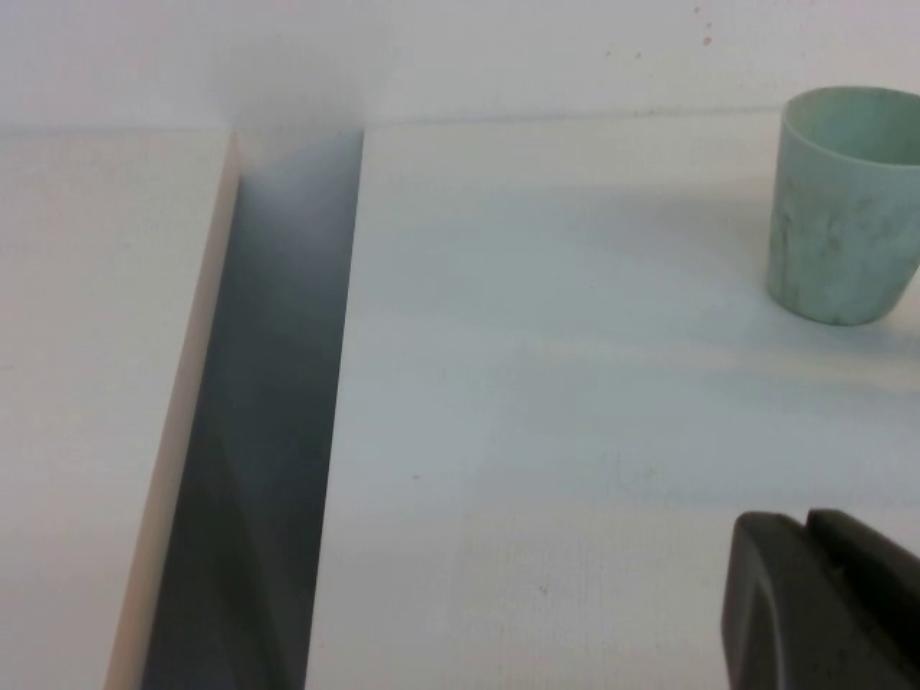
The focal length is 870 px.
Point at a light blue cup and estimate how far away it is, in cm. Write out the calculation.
Pixel: (844, 229)
Opposite edges: (840, 324), (855, 86)
Size in the image = √((855 − 840)² + (324 − 86)²) = 238 px
Real size ≈ 11.1 cm
Distance = focal length × real size / size in the image = 870 × 11.1 / 238 = 40.6 cm
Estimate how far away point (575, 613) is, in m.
0.293
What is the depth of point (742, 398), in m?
0.375
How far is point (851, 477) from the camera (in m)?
0.338
